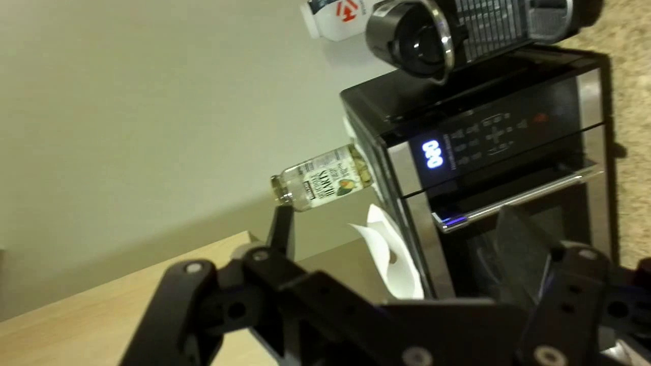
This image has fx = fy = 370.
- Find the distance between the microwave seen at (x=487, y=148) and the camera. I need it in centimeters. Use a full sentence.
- From the viewpoint of this photo, the microwave seen at (x=487, y=148) is 46.3 cm away.
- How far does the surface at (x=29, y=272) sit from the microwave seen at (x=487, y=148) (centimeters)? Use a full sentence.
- Going straight from the microwave seen at (x=487, y=148) to the surface at (x=29, y=272) covers 135.9 cm.
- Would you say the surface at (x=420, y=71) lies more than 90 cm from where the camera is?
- no
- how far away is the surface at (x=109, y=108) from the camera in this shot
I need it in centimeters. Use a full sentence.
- The camera is separated from the surface at (x=109, y=108) by 123.3 cm.
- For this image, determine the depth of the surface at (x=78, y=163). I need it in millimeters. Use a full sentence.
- The estimated depth of the surface at (x=78, y=163) from the camera is 1206 mm.
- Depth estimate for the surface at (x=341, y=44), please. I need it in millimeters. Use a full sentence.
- The camera sees the surface at (x=341, y=44) at a depth of 1265 mm.
